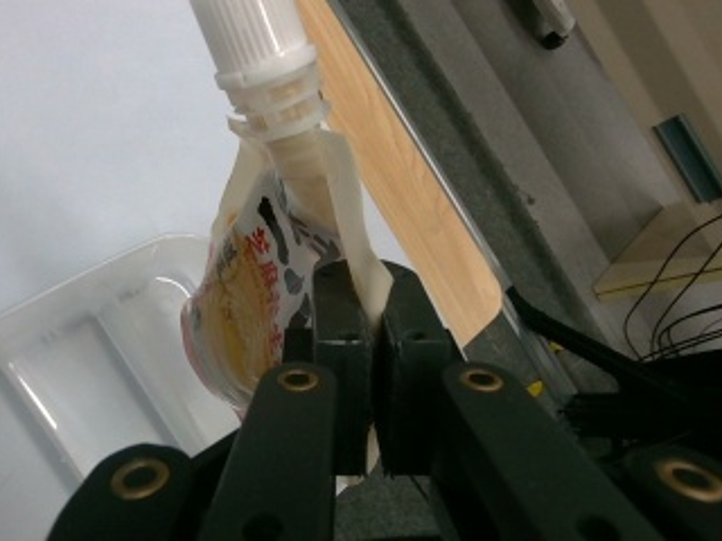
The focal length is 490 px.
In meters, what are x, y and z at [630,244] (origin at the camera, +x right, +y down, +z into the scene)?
(0.866, -0.084, 1.657)

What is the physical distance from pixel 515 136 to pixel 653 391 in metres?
0.790

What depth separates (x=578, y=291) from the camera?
1483 mm

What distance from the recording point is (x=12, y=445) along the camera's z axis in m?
0.229

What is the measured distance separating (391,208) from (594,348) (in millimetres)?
986

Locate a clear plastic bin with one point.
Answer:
(12,382)

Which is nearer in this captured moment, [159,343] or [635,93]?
[159,343]

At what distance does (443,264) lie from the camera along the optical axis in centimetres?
43.1

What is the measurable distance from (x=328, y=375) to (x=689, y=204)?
1448 mm

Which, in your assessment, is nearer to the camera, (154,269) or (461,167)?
(154,269)

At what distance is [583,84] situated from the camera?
1769mm

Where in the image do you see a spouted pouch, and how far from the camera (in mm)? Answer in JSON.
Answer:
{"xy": [260, 298], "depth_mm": 146}

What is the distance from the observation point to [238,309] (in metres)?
0.161

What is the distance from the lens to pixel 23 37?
10.89 inches

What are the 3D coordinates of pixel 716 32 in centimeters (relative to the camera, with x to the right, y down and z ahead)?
(72.1, -48.6, 106.0)

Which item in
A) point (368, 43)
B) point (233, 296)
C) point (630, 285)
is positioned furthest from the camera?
point (630, 285)

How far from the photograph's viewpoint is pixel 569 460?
57 mm

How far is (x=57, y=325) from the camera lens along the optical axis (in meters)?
0.251

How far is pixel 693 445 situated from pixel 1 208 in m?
1.288
